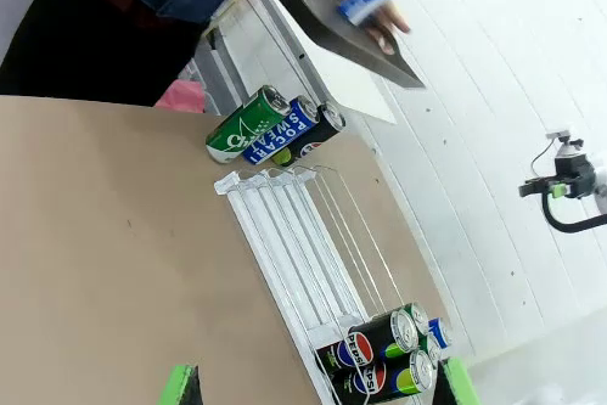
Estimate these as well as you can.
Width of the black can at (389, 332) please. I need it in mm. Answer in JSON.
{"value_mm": 49}
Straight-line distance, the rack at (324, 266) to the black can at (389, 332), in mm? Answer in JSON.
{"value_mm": 217}
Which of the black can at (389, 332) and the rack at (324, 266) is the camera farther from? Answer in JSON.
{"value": "rack"}
